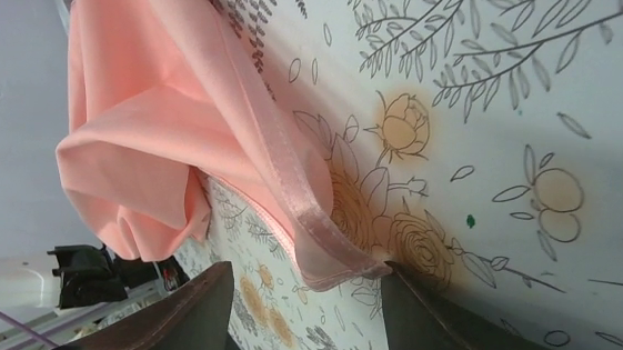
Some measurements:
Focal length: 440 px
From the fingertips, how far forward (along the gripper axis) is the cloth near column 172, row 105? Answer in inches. 4.2 inches
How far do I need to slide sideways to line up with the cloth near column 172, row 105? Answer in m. left: 0.071 metres
